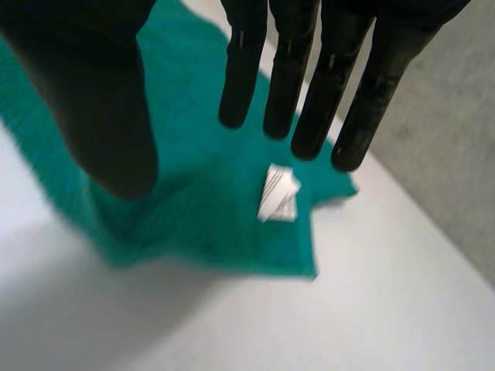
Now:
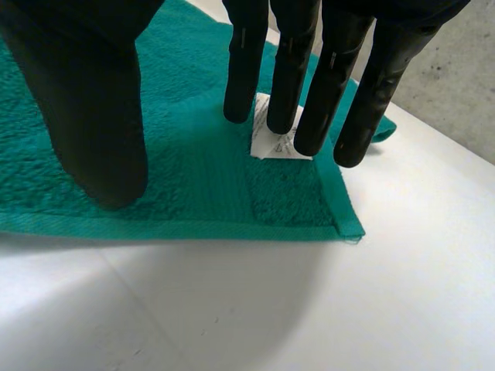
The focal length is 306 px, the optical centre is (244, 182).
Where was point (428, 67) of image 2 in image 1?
[399, 127]
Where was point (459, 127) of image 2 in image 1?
[411, 181]
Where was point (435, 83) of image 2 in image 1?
[402, 142]
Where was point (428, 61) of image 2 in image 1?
[400, 123]
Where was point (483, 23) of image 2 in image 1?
[445, 106]
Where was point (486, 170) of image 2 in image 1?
[421, 222]
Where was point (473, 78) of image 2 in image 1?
[430, 146]
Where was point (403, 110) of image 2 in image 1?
[372, 156]
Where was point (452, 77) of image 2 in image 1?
[414, 141]
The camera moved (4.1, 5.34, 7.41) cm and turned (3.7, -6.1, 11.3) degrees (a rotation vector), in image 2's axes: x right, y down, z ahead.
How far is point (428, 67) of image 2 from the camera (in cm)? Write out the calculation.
Same point in image 1: (399, 127)
Lens distortion: small
Corrected for the turn = (399, 127) rotated by (-3.7, 6.1, -11.3) degrees = (427, 111)
Shift in y = 111 - 67 = 44 px
Pixels from centre = 111 - 182 = -71 px
Depth = (focal length * move down - pixels from centre * move ahead) / shift = (306 * 5.34 - (-71) * 7.41) / 44 = (1634.04 - (-526.11)) / 44 = 2160.15 / 44 = 49.1 cm
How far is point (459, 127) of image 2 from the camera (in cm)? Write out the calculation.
Same point in image 1: (411, 181)
Lens distortion: small
Corrected for the turn = (411, 181) rotated by (-3.7, 6.1, -11.3) degrees = (454, 163)
Shift in y = 163 - 127 = 36 px
Pixels from centre = 163 - 182 = -19 px
Depth = (focal length * move down - pixels from centre * move ahead) / shift = (306 * 5.34 - (-19) * 7.41) / 36 = (1634.04 - (-140.79)) / 36 = 1774.83 / 36 = 49.3 cm
